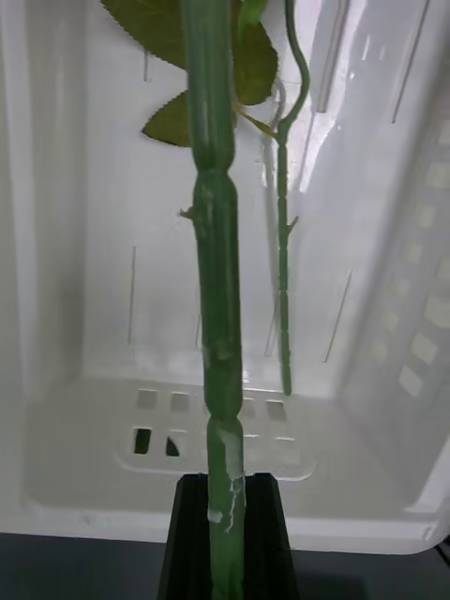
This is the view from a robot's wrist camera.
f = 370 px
Question: From the camera's point of view, is the spot at pixel x=52, y=353 or the spot at pixel x=123, y=155 farther away?
Answer: the spot at pixel x=52, y=353

Question: I want to know how far the spot at pixel x=125, y=421 is from the camera. Answer in cm.
Answer: roughly 25.9 centimetres

Question: distance the spot at pixel x=125, y=421 and the spot at pixel x=52, y=353
Answer in cm.
Answer: roughly 7.3 centimetres

Question: What's the camera's distance to the spot at pixel x=91, y=21? Answer in cm.
Answer: roughly 20.4 centimetres

Question: Give the depth of the spot at pixel x=423, y=143 relative to the camera. Answer in cm.
Answer: roughly 23.5 centimetres

Question: Less than 27 centimetres from the camera: is that where the spot at pixel x=145, y=37 is? True or false?
Answer: true

Question: The spot at pixel x=299, y=33 closer than 39 centimetres to the lens? True or false?
Answer: true

